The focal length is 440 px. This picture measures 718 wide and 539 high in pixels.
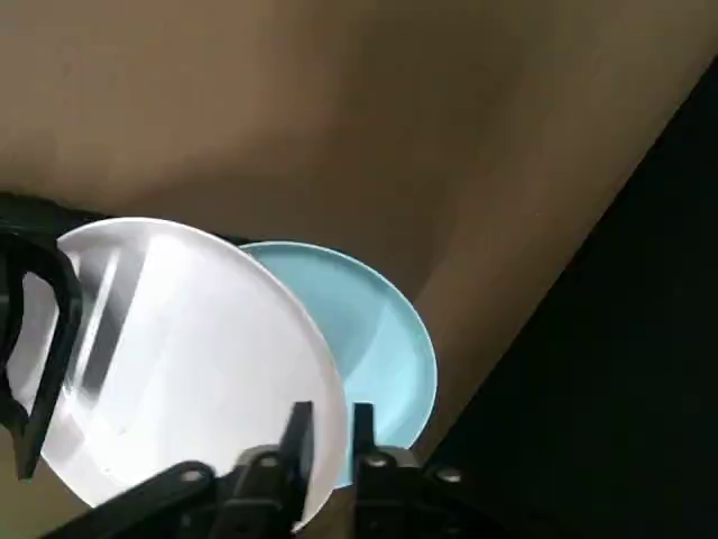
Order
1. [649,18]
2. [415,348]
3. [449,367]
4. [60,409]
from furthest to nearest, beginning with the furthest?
[449,367], [649,18], [415,348], [60,409]

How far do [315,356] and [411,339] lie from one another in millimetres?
117

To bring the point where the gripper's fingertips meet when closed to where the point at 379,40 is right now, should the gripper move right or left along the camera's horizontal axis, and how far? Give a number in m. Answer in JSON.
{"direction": "right", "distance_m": 0.020}

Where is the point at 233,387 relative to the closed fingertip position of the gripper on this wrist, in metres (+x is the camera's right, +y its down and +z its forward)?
(-0.047, -0.004, 0.034)

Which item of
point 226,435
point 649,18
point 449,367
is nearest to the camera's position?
point 226,435

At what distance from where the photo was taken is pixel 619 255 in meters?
0.572

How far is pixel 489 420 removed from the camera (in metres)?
0.662

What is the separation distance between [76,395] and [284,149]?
17.5 centimetres

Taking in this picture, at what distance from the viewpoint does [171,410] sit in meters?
0.204

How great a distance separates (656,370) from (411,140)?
442 mm

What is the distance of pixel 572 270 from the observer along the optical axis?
61.0 centimetres

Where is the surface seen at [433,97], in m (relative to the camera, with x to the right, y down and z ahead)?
(0.053, -0.125, 0.312)

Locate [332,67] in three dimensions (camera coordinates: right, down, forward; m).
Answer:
(-0.016, -0.120, 0.256)

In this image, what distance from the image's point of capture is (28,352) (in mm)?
209

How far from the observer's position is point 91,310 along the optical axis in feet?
0.655

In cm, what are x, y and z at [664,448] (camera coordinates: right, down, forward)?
(36.2, 21.1, 51.3)

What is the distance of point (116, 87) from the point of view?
0.657ft

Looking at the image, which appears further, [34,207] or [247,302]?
[34,207]

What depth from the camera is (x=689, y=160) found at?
53.4 cm

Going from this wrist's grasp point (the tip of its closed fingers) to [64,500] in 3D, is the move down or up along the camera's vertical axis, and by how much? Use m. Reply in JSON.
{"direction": "down", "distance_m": 0.118}

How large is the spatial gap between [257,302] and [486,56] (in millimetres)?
261

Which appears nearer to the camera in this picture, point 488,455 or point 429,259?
point 429,259

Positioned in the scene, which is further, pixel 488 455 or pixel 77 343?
pixel 488 455

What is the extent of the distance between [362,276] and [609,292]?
45.1cm

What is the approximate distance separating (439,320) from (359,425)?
1.235 feet

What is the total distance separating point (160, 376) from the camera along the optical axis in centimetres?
20.1

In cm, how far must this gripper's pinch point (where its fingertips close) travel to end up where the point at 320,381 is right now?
2.0
